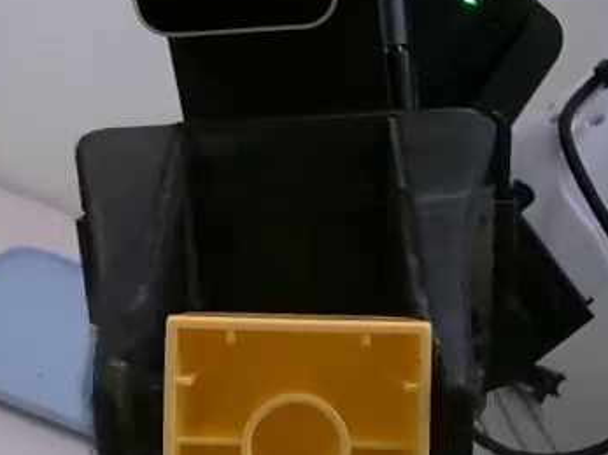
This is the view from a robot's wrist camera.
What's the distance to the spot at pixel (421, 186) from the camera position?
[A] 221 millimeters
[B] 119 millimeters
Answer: [B] 119 millimeters
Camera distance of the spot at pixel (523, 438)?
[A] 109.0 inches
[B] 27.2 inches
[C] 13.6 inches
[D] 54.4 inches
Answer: [B] 27.2 inches
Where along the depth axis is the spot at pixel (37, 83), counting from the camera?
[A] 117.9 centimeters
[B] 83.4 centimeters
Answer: [B] 83.4 centimeters
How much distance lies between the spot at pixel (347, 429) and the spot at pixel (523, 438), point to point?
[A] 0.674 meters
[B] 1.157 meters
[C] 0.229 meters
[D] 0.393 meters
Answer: [A] 0.674 meters
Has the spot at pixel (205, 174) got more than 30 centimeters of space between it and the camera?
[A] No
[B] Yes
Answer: [A] No
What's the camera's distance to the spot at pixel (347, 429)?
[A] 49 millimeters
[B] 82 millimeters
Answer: [B] 82 millimeters
